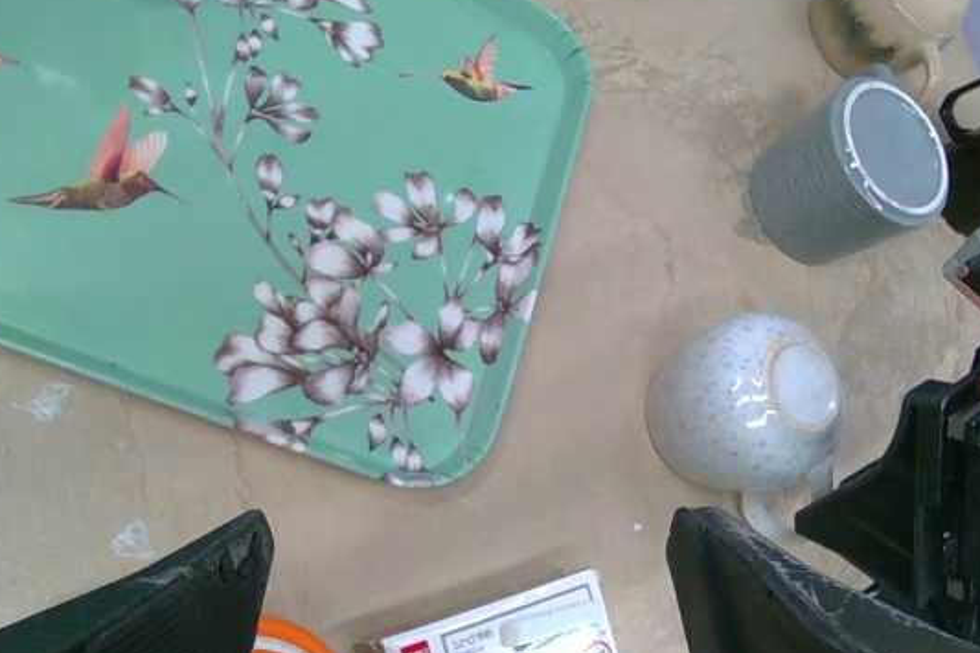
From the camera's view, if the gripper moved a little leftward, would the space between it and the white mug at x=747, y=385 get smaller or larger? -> larger
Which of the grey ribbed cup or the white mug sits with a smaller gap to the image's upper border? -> the grey ribbed cup
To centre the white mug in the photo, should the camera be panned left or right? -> right
